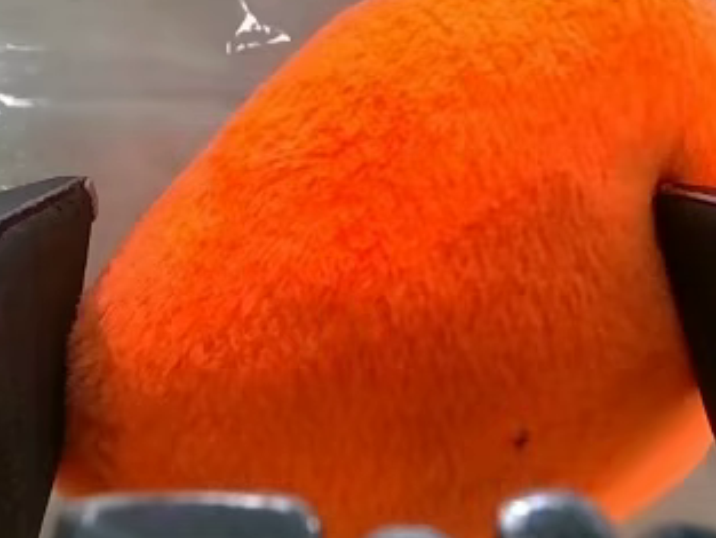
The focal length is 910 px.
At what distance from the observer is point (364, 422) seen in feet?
0.29

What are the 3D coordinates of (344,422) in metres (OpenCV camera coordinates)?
(-0.001, 0.015, 0.088)

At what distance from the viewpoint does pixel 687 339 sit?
0.10m

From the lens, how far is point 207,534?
0.190 ft

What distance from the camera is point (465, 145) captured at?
88mm

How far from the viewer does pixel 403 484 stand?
8.9 centimetres

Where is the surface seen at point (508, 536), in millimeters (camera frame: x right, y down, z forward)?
(10, 18, 62)

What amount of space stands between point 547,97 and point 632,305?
23 millimetres

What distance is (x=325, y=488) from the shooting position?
0.289 feet

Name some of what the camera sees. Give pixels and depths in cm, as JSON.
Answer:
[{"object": "orange plush carrot", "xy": [422, 232], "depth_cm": 8.8}]

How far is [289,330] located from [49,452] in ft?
0.08

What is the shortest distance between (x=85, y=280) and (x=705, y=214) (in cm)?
6.8

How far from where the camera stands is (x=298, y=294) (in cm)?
8.6

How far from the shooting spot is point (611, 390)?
95 mm

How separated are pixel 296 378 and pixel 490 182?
27mm
